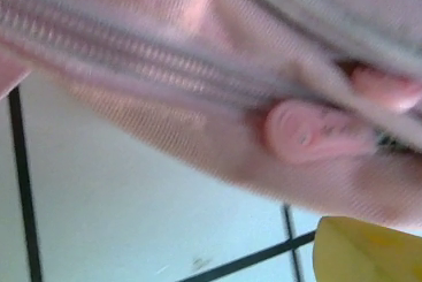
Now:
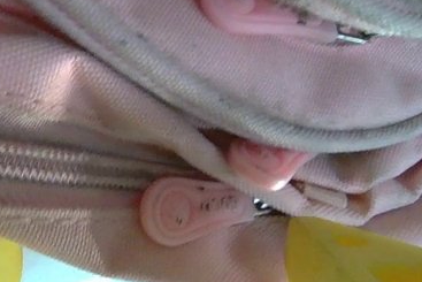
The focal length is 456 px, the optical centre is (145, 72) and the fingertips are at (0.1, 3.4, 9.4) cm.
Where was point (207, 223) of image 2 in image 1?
[328, 148]
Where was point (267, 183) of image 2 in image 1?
[392, 102]
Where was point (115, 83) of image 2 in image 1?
[245, 5]
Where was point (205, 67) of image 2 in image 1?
out of view
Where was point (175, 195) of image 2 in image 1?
[297, 118]
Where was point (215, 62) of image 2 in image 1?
out of view
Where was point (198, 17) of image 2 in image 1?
out of view
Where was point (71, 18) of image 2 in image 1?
out of view
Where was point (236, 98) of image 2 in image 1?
[361, 16]
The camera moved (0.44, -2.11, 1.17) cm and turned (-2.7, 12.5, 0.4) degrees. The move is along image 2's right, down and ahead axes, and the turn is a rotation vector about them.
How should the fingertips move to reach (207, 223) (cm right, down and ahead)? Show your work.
In image 1: (328, 148)
Lens distortion: small
Without the rotation = (328, 148) rotated by (2.7, -12.5, -0.4) degrees = (220, 121)
Disparity in y = 121 - 223 = -102 px
Pixels from centre = 121 - 72 = 49 px
Depth = (focal length * move down - pixels from centre * move ahead) / disparity = (456 * (-2.11) - 49 * 1.17) / (-102) = (-962.16 - 57.33) / (-102) = -1019.49 / (-102) = 10.0 cm
Right of the camera = (x - centre x) * depth / focal length = (207 - 145) * 10.0 / 456 = 1.4 cm
Down from the camera = (y - centre y) * depth / focal length = (223 - 72) * 10.0 / 456 = 3.3 cm
Offset = (right, down, depth) - fingertips = (1.4, 3.3, 10.0) - (0.1, 3.4, 9.4) = (1.3, -0.1, 0.6) cm
Between the fingers? maybe
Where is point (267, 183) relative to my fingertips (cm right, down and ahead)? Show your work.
In image 1: (392, 102)
Lens distortion: small
Without the rotation = (392, 102) rotated by (2.7, -12.5, -0.4) degrees = (275, 78)
Disparity in y = 78 - 183 = -105 px
Pixels from centre = 78 - 72 = 6 px
Depth = (focal length * move down - pixels from centre * move ahead) / disparity = (456 * (-2.11) - 6 * 1.17) / (-105) = (-962.16 - 7.02) / (-105) = -969.18 / (-105) = 9.2 cm
Right of the camera = (x - centre x) * depth / focal length = (267 - 145) * 9.2 / 456 = 2.5 cm
Down from the camera = (y - centre y) * depth / focal length = (183 - 72) * 9.2 / 456 = 2.2 cm
Offset = (right, down, depth) - fingertips = (2.5, 2.2, 9.2) - (0.1, 3.4, 9.4) = (2.4, -1.2, -0.2) cm
Between the fingers? maybe
